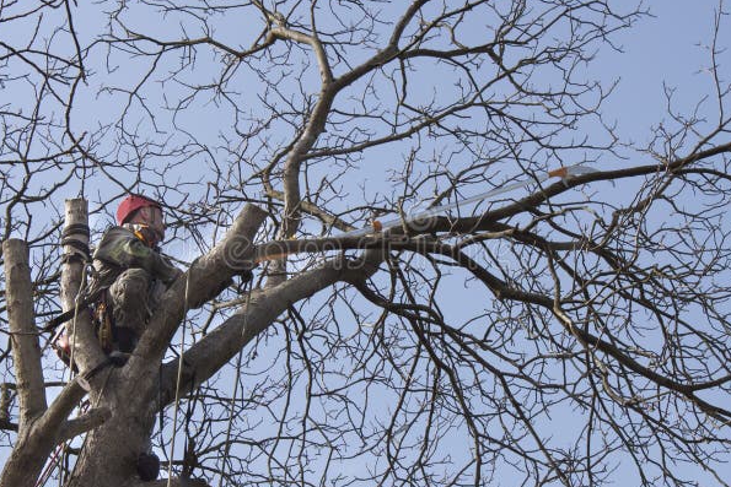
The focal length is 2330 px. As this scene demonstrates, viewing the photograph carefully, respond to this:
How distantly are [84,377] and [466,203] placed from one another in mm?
3323

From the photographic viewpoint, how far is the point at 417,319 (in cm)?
1254

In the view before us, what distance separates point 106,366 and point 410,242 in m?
2.34

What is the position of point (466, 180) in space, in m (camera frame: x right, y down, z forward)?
(0.55, -0.34, 12.68)

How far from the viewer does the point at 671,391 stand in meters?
10.6

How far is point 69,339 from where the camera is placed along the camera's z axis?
10327 mm

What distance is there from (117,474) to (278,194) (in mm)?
4607

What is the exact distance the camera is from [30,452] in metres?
8.81

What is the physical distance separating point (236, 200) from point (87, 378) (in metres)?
3.91

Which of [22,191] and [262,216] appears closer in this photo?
[22,191]

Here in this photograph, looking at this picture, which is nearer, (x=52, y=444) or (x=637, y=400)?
(x=52, y=444)

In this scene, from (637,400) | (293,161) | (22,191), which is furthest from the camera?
(293,161)

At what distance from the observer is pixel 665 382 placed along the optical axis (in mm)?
11117

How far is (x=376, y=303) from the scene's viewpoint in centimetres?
1234

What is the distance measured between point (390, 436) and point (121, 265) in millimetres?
2350

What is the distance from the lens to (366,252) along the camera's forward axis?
11.8 metres

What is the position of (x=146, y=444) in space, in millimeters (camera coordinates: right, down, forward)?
(-899, 828, 9582)

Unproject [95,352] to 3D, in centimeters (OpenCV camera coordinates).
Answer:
(-116, 47, 996)

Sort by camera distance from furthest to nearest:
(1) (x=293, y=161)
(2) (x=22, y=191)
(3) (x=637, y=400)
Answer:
(1) (x=293, y=161) > (3) (x=637, y=400) > (2) (x=22, y=191)

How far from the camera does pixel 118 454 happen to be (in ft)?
30.5

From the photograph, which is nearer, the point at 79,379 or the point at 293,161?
the point at 79,379

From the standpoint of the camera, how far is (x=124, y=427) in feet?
31.0

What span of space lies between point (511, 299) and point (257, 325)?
1986mm
